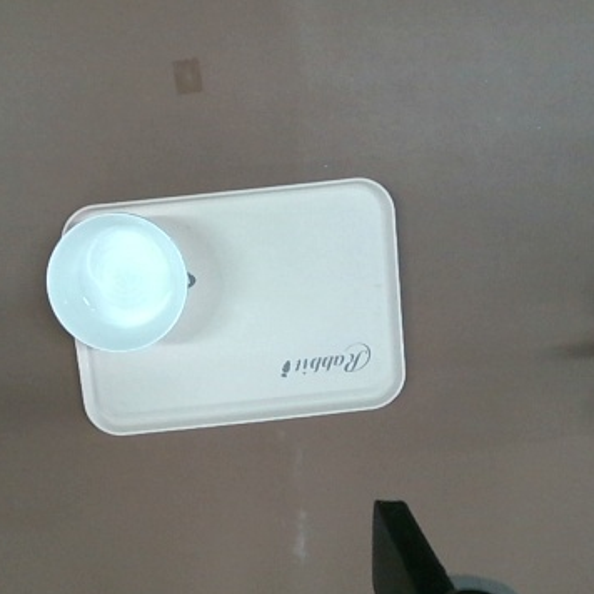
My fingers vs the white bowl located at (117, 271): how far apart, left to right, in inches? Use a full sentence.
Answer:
The horizontal offset in the image from the tool tip to the white bowl located at (117, 271) is 3.5 inches to the left.
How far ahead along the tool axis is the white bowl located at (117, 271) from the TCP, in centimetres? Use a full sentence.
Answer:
Along where the gripper points, the separation between its tips and the white bowl located at (117, 271) is 42.8 centimetres.
